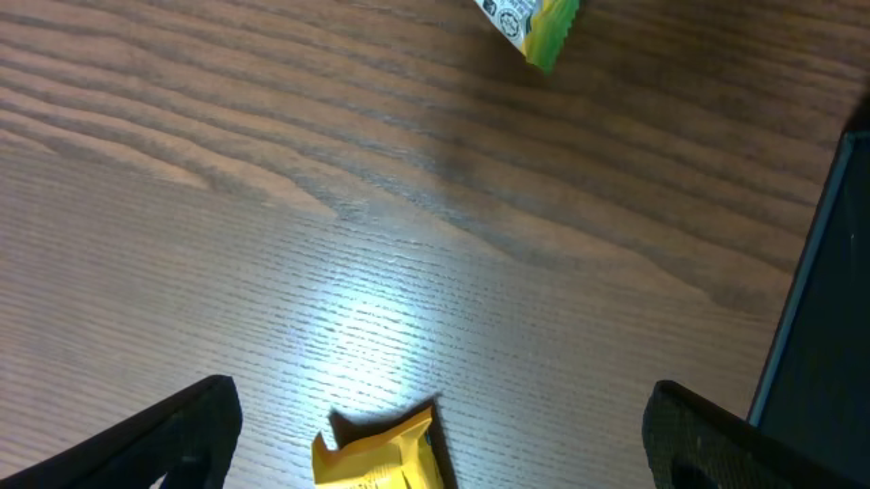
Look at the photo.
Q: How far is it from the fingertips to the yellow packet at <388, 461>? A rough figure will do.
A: ~11 centimeters
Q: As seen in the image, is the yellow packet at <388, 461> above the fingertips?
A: no
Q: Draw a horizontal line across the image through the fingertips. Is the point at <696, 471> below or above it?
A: below
